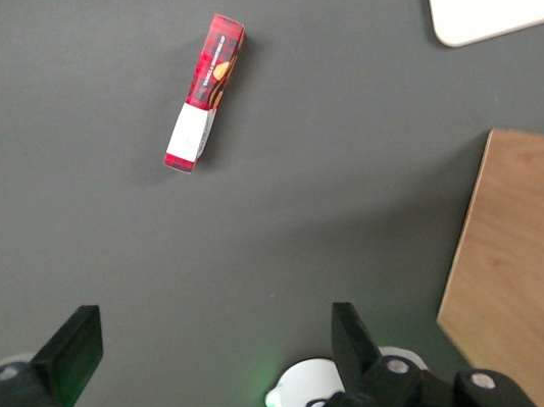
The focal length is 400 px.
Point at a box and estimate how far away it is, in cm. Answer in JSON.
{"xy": [203, 93], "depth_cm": 52.7}
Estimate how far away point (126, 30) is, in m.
0.604
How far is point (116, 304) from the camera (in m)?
0.720
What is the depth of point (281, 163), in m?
0.654
